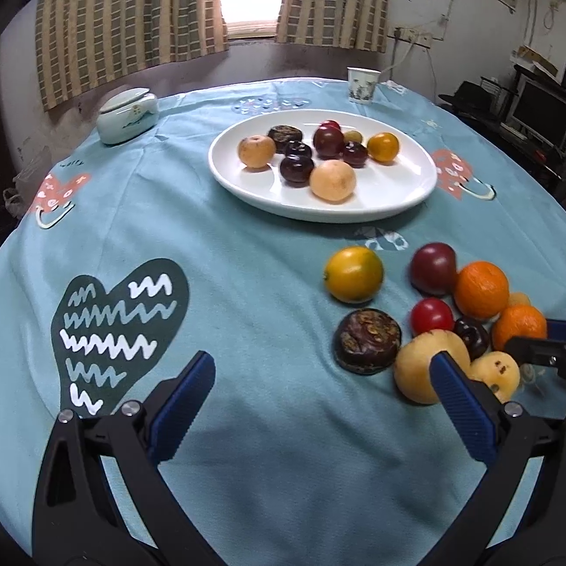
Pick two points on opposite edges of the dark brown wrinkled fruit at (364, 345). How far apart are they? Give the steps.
Physical size: about 4.1 cm
Edges: (352, 372), (381, 311)
Apparent size = sqrt((381 - 352)^2 + (372 - 311)^2) = 68 px
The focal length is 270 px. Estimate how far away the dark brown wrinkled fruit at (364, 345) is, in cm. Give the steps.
Depth = focal length * physical size / apparent size = 270 * 4.1 / 68 = 16.3 cm
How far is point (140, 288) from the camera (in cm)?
17.6
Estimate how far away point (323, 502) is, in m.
0.104
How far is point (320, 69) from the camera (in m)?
0.931
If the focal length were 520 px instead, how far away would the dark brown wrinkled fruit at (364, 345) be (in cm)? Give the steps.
Depth = focal length * physical size / apparent size = 520 * 4.1 / 68 = 31.4 cm
